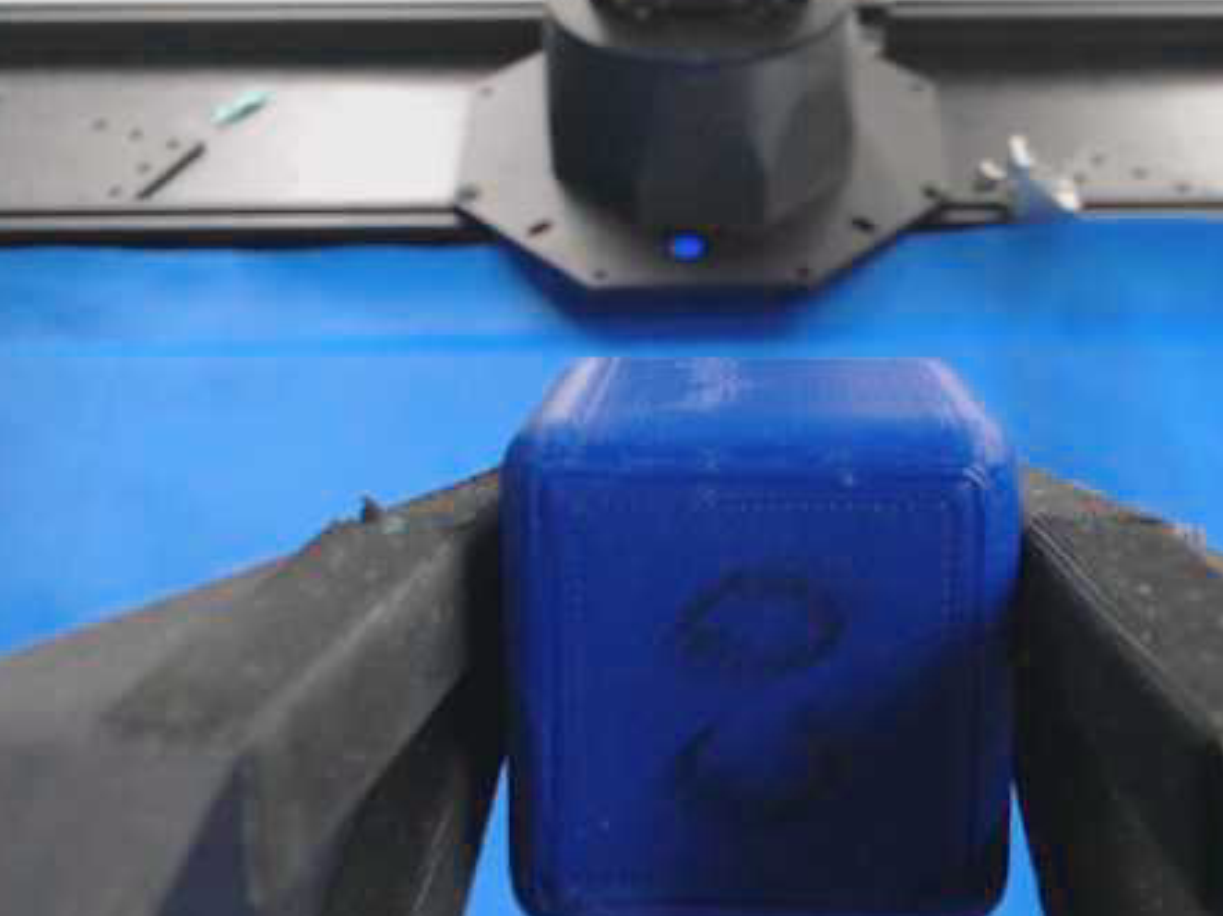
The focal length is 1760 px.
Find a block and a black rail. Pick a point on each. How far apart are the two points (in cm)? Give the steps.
Block: at (756, 640), depth ≈ 13.3 cm
Black rail: at (172, 170), depth ≈ 75.2 cm
Offset in the image plane ≈ 27.3 cm
Depth offset = 75.2 - 13.3 = 61.9 cm
Total distance = sqrt(offset in the image plane^2 + depth offset^2) = sqrt(27.3^2 + 61.9^2) = 67.7 cm
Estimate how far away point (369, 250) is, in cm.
69.7
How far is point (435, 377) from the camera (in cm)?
65.1
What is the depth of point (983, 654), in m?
0.133
